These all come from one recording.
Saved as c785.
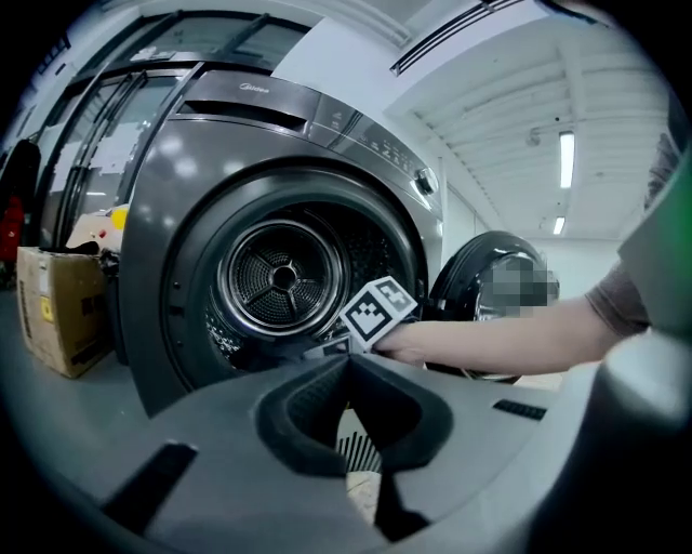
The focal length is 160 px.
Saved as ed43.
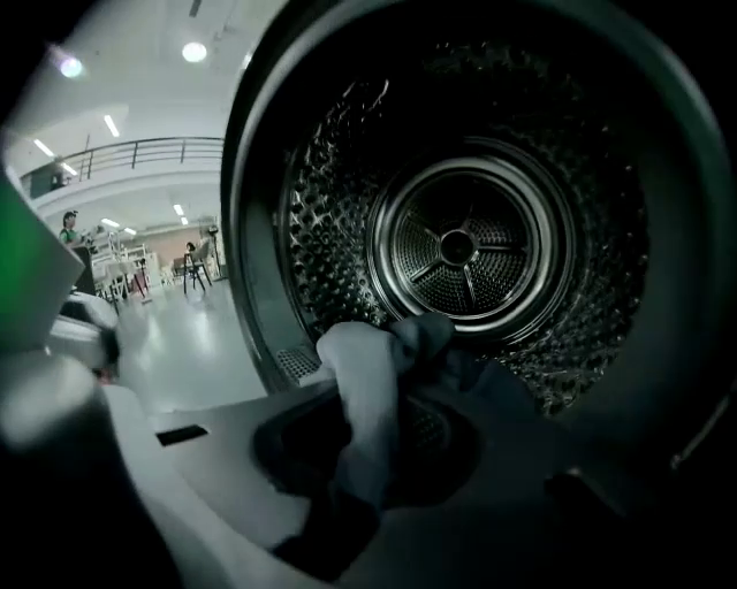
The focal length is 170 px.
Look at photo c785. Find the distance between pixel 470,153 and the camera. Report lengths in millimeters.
1769 millimeters.
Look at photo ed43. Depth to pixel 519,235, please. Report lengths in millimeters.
340 millimeters.
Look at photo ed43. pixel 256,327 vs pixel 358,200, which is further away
Pixel 358,200.
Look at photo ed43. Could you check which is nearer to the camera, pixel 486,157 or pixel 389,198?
Pixel 486,157.
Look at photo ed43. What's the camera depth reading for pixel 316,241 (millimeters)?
439 millimeters.
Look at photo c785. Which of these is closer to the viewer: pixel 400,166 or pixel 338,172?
Pixel 338,172.
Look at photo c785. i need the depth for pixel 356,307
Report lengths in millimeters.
219 millimeters.
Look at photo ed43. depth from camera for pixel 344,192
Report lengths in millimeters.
437 millimeters.
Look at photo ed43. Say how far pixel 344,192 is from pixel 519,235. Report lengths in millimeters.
472 millimeters.
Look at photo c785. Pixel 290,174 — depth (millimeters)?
187 millimeters.
